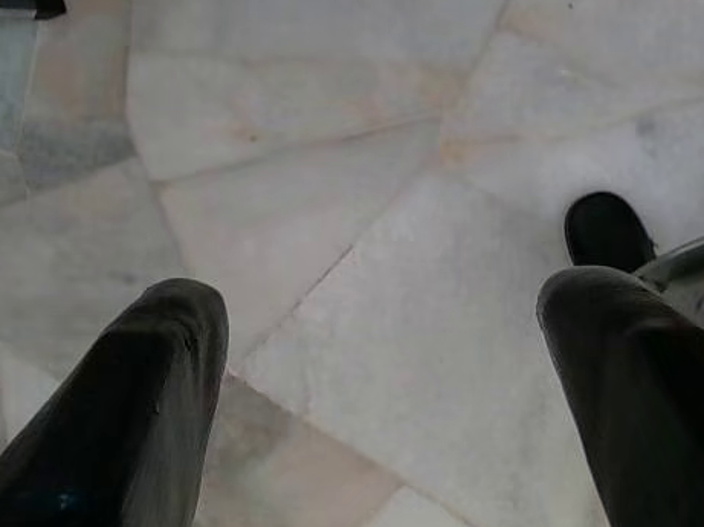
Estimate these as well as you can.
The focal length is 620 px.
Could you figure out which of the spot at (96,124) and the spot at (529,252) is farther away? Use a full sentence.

As for the spot at (96,124) and the spot at (529,252), the farther away is the spot at (96,124).

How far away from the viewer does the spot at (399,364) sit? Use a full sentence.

The camera sees the spot at (399,364) at a depth of 682 mm.

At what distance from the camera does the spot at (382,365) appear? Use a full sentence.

The scene depth at the spot at (382,365) is 688 mm.

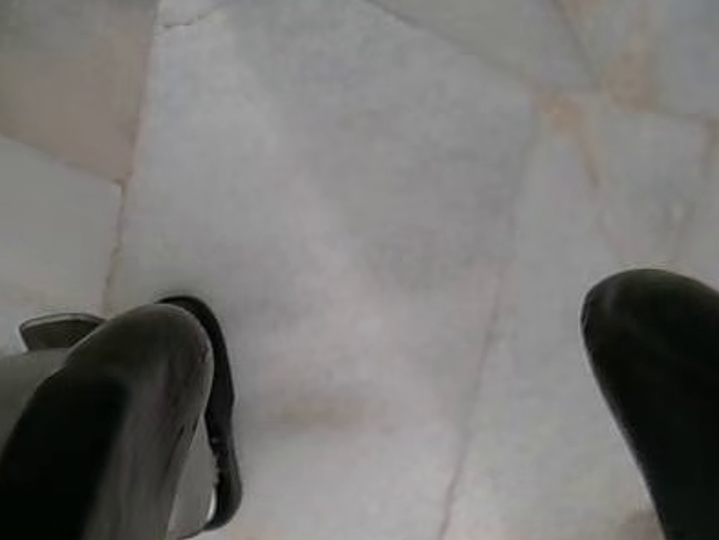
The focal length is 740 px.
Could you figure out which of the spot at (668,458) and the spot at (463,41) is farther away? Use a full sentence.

As for the spot at (668,458) and the spot at (463,41), the farther away is the spot at (463,41).

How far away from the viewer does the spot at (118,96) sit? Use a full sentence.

The camera sees the spot at (118,96) at a depth of 605 mm.

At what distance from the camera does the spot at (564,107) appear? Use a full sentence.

The scene depth at the spot at (564,107) is 652 mm.

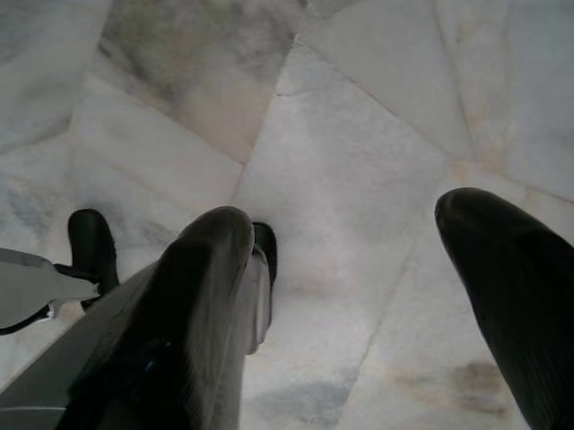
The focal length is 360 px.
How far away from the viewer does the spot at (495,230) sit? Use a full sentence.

The camera sees the spot at (495,230) at a depth of 78 mm.

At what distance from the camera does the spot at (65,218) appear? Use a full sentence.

The scene depth at the spot at (65,218) is 640 mm.

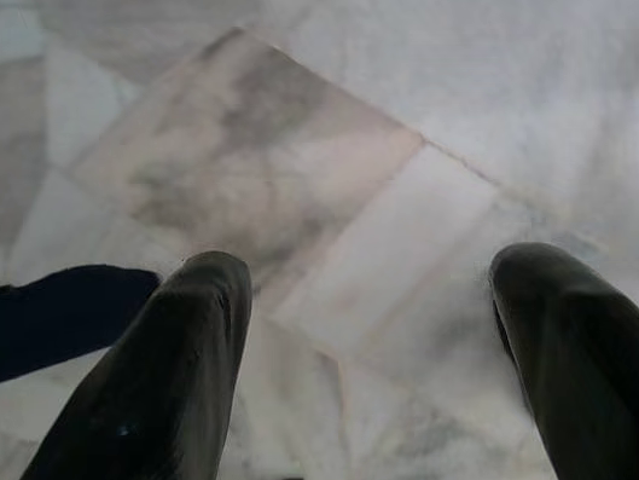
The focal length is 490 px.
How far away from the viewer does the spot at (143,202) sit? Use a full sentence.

The camera sees the spot at (143,202) at a depth of 754 mm.

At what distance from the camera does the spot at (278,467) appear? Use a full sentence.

The scene depth at the spot at (278,467) is 716 mm.

